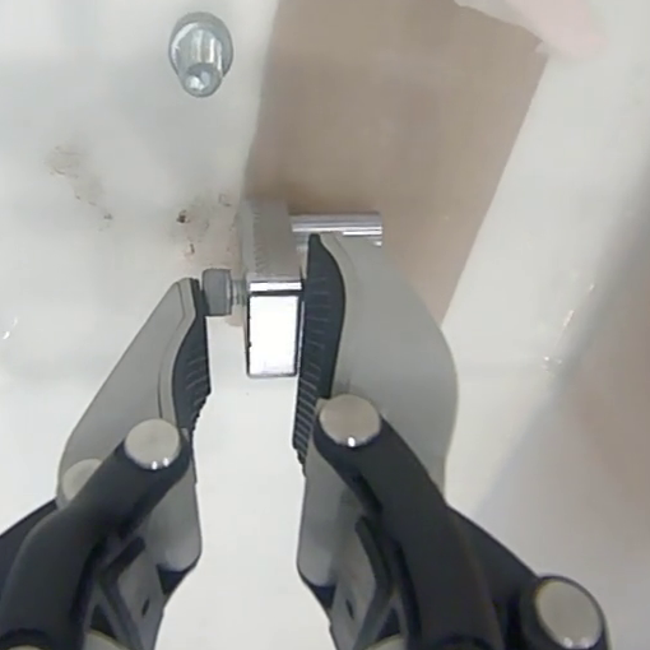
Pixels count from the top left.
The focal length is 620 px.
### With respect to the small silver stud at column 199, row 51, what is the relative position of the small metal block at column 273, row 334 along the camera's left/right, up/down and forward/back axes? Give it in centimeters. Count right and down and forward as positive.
[1.5, 5.8, 0.0]

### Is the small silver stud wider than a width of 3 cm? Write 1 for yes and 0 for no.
0

